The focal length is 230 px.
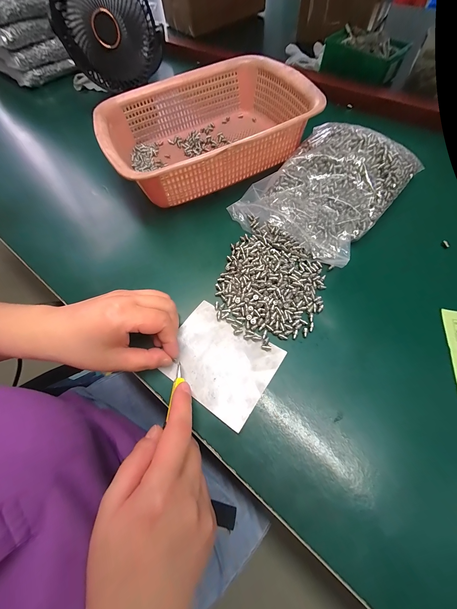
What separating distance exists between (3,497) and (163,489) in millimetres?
109

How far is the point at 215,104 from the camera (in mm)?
411

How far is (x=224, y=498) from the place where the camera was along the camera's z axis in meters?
0.33

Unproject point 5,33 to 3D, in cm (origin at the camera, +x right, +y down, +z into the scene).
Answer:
(-46.7, -56.7, 47.3)

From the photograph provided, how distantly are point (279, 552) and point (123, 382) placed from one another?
1.55m

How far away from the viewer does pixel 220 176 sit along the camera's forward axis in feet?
1.04

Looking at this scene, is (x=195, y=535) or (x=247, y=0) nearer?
(x=195, y=535)

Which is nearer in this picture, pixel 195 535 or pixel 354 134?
pixel 195 535

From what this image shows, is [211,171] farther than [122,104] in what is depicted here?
No

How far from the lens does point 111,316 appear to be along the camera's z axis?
0.19 metres

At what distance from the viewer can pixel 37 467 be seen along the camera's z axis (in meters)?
0.17

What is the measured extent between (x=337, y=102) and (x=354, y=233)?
36.7cm

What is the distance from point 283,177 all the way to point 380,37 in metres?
0.43

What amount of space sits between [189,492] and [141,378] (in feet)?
0.36

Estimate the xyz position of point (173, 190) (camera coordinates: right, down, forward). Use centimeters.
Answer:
(-7.4, -15.3, 30.4)

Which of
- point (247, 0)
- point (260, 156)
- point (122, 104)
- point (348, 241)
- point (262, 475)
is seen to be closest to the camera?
point (262, 475)

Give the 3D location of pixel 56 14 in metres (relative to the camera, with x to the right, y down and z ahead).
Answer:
(-0.265, -0.446, 0.348)

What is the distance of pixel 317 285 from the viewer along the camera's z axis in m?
0.27

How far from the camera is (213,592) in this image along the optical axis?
295 mm

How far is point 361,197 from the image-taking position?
0.29 meters

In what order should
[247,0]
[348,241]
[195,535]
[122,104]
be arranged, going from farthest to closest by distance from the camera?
[247,0], [122,104], [348,241], [195,535]

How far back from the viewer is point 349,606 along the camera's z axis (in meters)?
0.94
